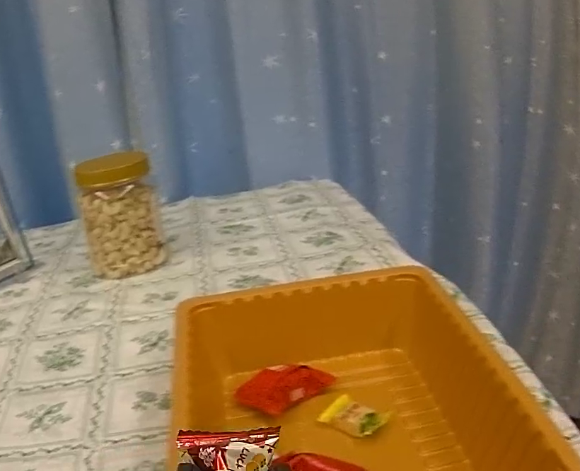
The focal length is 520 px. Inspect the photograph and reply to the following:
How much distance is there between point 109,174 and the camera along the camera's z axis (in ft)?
1.931

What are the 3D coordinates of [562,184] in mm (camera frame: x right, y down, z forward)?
(646, -150, 1145)

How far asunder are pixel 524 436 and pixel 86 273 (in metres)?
0.553

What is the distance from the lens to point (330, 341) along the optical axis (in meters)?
0.437

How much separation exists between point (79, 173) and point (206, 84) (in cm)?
39.3

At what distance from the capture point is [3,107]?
83.4cm

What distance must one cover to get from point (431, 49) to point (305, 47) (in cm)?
26.6

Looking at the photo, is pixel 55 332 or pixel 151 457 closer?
pixel 151 457

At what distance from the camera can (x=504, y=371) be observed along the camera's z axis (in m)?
0.304

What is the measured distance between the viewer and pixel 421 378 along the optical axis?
0.403 metres

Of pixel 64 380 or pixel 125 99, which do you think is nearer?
pixel 64 380

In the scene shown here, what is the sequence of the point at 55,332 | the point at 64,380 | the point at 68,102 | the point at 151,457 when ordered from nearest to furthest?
the point at 151,457 < the point at 64,380 < the point at 55,332 < the point at 68,102

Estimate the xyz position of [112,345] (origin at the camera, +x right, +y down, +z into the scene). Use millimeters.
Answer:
(-171, 103, 481)

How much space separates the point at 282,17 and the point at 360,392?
66.2 centimetres

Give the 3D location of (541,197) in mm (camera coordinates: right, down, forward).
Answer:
(588, -113, 1149)

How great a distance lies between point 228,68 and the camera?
0.903 meters

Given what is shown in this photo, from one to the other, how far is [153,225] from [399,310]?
12.94 inches

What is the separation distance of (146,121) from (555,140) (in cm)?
87.0

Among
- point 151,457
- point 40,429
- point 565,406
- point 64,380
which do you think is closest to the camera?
point 151,457

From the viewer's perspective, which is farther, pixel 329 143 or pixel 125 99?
pixel 329 143

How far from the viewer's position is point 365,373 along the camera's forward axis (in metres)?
0.418

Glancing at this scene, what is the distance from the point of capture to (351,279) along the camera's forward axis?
0.439m

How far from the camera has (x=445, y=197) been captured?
1.053 meters
